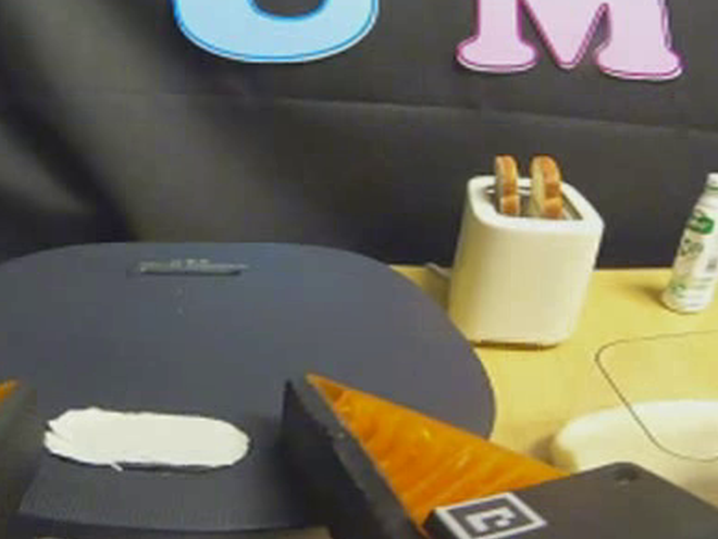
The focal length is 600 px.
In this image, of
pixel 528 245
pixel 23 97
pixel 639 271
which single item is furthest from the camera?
pixel 639 271

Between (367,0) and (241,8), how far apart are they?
7.09 inches

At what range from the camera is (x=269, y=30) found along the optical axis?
756 millimetres

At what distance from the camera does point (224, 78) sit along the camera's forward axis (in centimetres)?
79.3

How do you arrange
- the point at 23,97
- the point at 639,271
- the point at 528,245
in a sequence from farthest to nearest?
the point at 639,271
the point at 23,97
the point at 528,245

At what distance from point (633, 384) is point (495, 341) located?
0.584 ft

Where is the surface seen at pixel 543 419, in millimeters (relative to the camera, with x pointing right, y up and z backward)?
(186, -164, -540)

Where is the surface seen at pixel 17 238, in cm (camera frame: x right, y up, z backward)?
(-57.0, 4.8, -87.4)

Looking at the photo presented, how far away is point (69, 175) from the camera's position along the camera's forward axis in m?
0.833

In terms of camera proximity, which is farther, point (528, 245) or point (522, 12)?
point (522, 12)

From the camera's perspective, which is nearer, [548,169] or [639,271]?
[548,169]

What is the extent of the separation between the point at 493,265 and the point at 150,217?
531mm

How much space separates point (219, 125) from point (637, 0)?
695mm

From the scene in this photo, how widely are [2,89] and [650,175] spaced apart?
1.052 m

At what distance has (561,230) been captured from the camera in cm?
54.4

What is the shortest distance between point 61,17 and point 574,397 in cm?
87.5

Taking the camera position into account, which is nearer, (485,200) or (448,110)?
(485,200)

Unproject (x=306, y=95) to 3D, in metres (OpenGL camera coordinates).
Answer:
(-0.068, 0.280, -0.810)

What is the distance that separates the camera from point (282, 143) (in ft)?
2.757

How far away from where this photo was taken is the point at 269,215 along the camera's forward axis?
890 mm

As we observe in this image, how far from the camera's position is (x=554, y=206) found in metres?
0.572

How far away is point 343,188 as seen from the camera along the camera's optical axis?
876 mm

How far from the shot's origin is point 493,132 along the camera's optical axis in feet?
2.775
